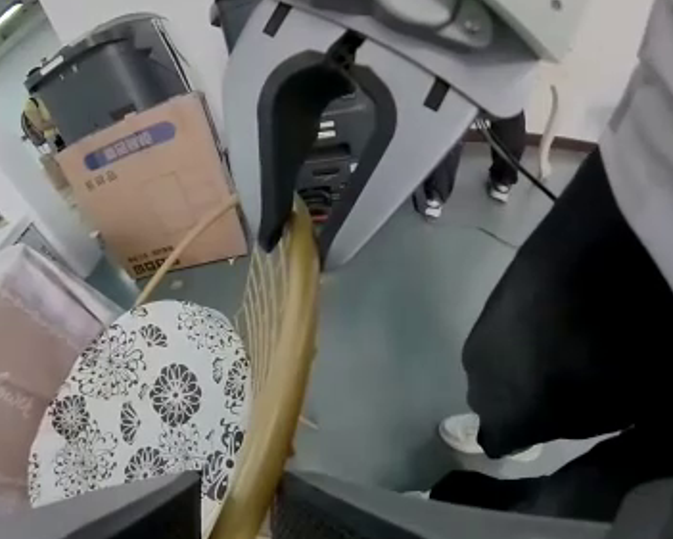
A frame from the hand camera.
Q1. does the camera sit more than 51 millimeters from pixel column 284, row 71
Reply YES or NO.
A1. YES

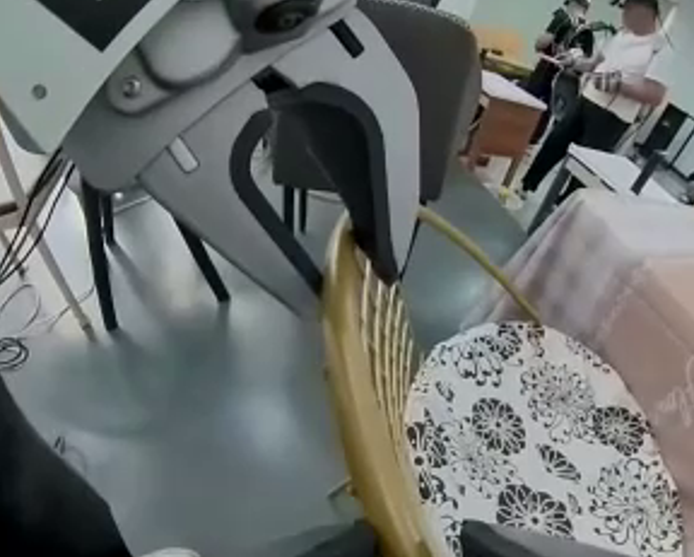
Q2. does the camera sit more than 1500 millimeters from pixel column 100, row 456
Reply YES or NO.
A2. NO

